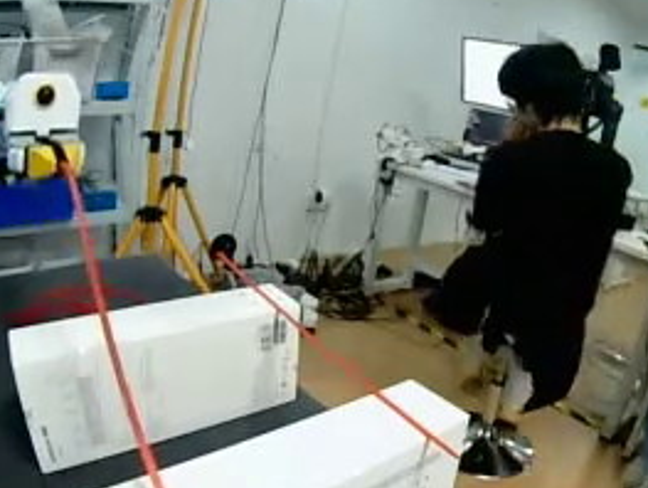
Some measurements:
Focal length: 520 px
Prompt: Which sits in front relative to the camera, point column 417, row 306 or point column 604, row 351?
Response: point column 604, row 351

Prompt: What distance separates point column 321, row 380 from the camera?
Response: 2.02 m

Prompt: Could you estimate how far point column 195, row 55 is from the camera?
Response: 2.43 m

Prompt: What's the range from the camera to point column 114, row 247?
Response: 2.37 m

Prompt: Give me the depth of point column 420, row 393.
Response: 0.37 m

Prompt: What distance separates point column 341, row 272 from the camera?
Response: 2.96 m

Prompt: Next, the distance between point column 341, row 272 and point column 195, row 55.
Response: 1.43 m

